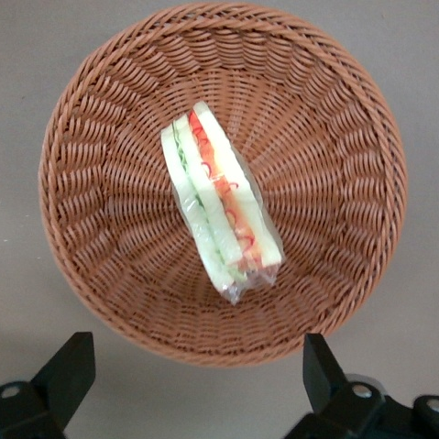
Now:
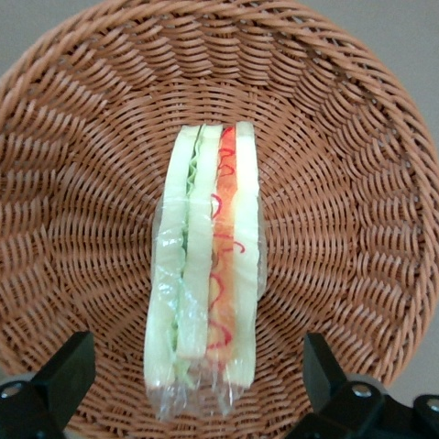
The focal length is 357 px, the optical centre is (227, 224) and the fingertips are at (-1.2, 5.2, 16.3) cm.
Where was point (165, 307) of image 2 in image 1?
[206, 243]
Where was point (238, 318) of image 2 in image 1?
[252, 225]
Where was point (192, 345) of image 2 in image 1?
[232, 255]
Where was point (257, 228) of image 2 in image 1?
[240, 168]
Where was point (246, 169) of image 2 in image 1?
[214, 133]
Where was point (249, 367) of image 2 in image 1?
[274, 249]
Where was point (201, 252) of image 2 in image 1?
[212, 201]
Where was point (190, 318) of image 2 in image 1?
[224, 242]
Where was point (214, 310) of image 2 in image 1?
[237, 230]
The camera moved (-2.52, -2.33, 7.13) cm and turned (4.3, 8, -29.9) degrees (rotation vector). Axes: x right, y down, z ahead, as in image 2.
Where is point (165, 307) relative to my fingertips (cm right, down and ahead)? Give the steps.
Same point in image 1: (206, 243)
Lens distortion: small
With the camera's turn undone = (206, 243) rotated by (-4.3, -8, 29.9) degrees = (143, 243)
Disparity in y = 243 - 307 = -64 px
Pixels from centre = 243 - 224 = 19 px
Depth = (focal length * move down - pixels from centre * move ahead) / disparity = (357 * (-2.33) - 19 * 7.13) / (-64) = (-831.81 - 135.47) / (-64) = -967.28 / (-64) = 15.1 cm
Right of the camera = (x - centre x) * depth / focal length = (165 - 227) * 15.1 / 357 = -2.6 cm
Down from the camera = (y - centre y) * depth / focal length = (307 - 224) * 15.1 / 357 = 3.5 cm
From the fingertips = (right, down, depth) - fingertips = (-2.6, 3.5, 15.1) - (-1.2, 5.2, 16.3) = (-1.4, -1.7, -1.2) cm
Between the fingers? no
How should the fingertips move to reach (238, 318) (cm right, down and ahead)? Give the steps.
Same point in image 1: (252, 225)
Lens distortion: small
With the camera's turn undone = (252, 225) rotated by (-4.3, -8, 29.9) degrees = (194, 250)
Disparity in y = 250 - 318 = -68 px
Pixels from centre = 250 - 224 = 26 px
Depth = (focal length * move down - pixels from centre * move ahead) / disparity = (357 * (-2.33) - 26 * 7.13) / (-68) = (-831.81 - 185.38) / (-68) = -1017.19 / (-68) = 15.0 cm
Right of the camera = (x - centre x) * depth / focal length = (238 - 227) * 15.0 / 357 = 0.5 cm
Down from the camera = (y - centre y) * depth / focal length = (318 - 224) * 15.0 / 357 = 3.9 cm
From the fingertips = (right, down, depth) - fingertips = (0.5, 3.9, 15.0) - (-1.2, 5.2, 16.3) = (1.7, -1.3, -1.3) cm
Between the fingers? maybe
